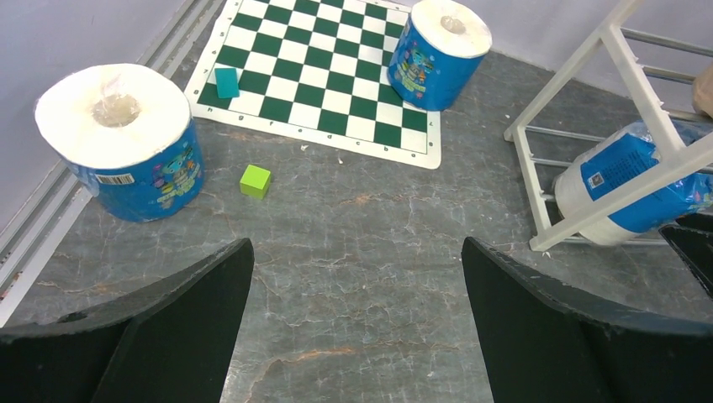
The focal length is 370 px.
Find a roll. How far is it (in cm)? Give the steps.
Location: (112, 113)
Edge pixels: (78, 178), (183, 93)
Span in pixels = √((183 - 78)² + (178 - 93)²) = 135 px
True span ≈ 10.9 cm
Distance = focal length · true span / span in pixels = 370 · 10.9 / 135 = 29.9 cm
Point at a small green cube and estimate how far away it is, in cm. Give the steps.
Location: (256, 176)
Edge pixels: (241, 177), (268, 186)
Span in pixels = √((268 - 241)² + (186 - 177)²) = 28 px
True span ≈ 3.0 cm
Distance = focal length · true span / span in pixels = 370 · 3.0 / 28 = 39.6 cm
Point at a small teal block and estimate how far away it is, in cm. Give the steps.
Location: (226, 75)
Edge pixels: (225, 68), (228, 97)
Span in pixels = √((228 - 225)² + (97 - 68)²) = 29 px
True span ≈ 3.5 cm
Distance = focal length · true span / span in pixels = 370 · 3.5 / 29 = 44.7 cm
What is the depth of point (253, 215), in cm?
39.1
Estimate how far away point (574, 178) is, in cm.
42.4
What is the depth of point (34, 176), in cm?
38.2
